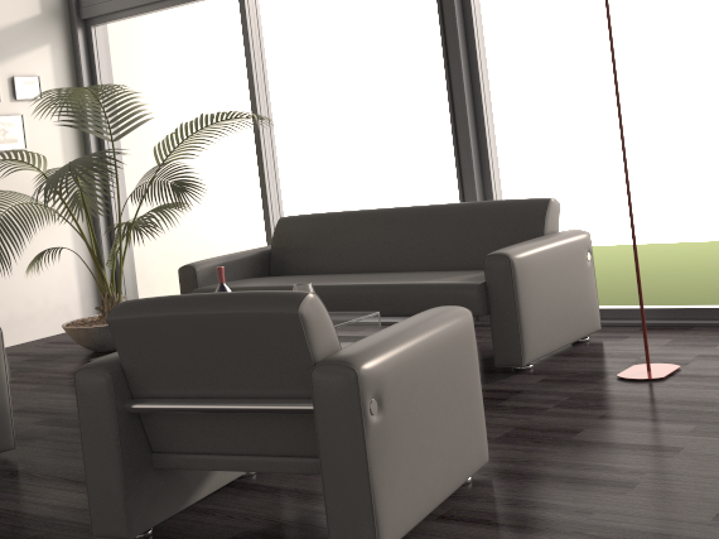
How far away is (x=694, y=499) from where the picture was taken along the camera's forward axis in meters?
3.18

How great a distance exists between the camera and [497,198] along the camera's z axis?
20.6 feet

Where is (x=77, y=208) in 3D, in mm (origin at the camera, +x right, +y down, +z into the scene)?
(-1980, -426, 7828)

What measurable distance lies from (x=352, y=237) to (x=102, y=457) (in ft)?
10.1

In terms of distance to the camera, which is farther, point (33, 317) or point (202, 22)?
point (202, 22)

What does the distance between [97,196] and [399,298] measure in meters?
3.37

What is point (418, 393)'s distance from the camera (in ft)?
10.3

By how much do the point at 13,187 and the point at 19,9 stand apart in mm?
1256

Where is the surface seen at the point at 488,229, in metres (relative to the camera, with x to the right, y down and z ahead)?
(0.65, -0.21, 5.67)

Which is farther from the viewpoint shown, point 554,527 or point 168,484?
point 168,484

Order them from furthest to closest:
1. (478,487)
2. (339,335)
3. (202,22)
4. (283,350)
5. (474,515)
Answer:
(202,22), (339,335), (478,487), (474,515), (283,350)

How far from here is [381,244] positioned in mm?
6063

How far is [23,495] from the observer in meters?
3.99

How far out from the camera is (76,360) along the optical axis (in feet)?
22.1

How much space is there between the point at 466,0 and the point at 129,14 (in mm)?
2761

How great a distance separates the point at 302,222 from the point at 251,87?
1197 millimetres

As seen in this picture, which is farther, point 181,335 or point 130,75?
point 130,75

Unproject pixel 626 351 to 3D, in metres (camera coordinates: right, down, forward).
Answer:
(1.22, 0.37, 5.20)

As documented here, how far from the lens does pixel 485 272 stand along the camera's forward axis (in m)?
5.01

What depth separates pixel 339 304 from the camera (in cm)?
543

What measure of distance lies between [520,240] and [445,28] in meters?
1.38

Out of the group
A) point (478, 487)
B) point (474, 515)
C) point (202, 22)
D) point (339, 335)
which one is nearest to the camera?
point (474, 515)

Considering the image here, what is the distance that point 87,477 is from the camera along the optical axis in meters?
3.31
